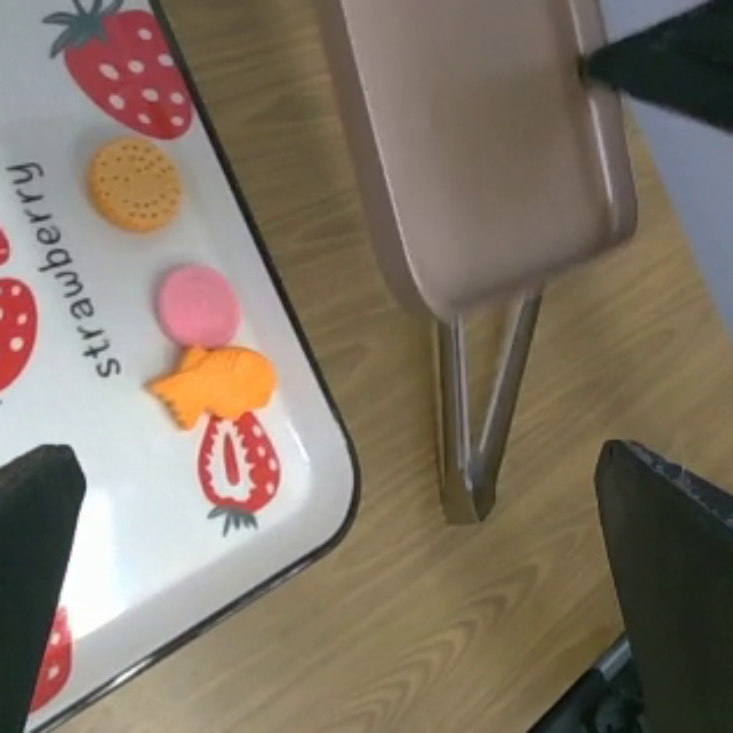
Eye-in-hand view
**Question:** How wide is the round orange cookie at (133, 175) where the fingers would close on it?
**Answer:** 0.047 metres

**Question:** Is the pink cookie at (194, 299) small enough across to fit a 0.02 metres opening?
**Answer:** no

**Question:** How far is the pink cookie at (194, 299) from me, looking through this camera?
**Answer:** 0.454 metres

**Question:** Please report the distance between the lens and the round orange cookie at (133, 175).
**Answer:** 0.444 metres

